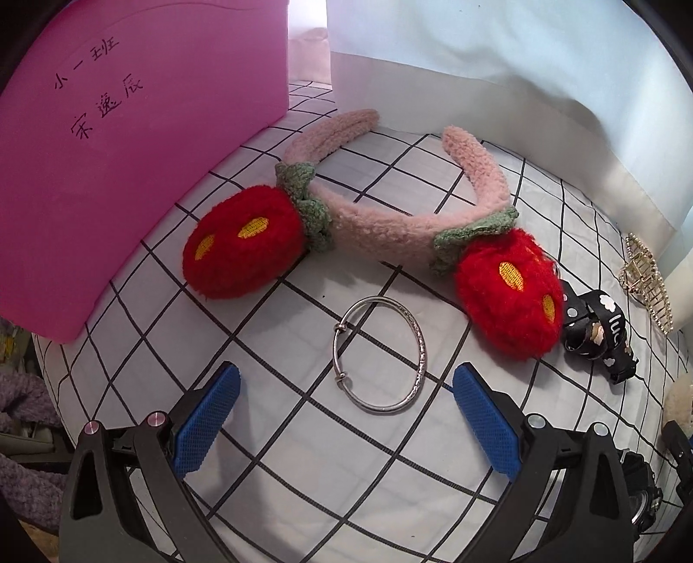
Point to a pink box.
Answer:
(130,143)

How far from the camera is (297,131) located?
20.2 centimetres

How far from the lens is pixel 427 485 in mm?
89

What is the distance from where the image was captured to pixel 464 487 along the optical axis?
0.087 metres

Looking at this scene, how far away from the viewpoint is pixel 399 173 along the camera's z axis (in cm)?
17.5

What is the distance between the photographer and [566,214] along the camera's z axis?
0.540ft

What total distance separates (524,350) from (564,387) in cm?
5.1

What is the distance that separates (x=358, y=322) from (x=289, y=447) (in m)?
0.066

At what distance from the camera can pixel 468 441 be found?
98 millimetres

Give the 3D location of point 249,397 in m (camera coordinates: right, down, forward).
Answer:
(-0.044, 0.049, 0.108)

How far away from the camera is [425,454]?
3.78 inches

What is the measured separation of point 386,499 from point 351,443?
32mm

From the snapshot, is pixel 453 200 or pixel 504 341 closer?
pixel 504 341

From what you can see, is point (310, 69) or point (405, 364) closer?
point (405, 364)

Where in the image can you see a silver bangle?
[378, 354]

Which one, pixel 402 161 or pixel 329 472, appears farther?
pixel 402 161

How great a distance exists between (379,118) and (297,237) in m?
0.160

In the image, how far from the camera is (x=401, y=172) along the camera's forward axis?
0.577 feet

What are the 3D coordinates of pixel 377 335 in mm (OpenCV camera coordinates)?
(14, 21, 122)

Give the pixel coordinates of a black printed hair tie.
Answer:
[600, 336]

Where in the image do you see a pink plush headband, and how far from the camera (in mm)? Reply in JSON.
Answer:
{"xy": [381, 221], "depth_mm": 113}
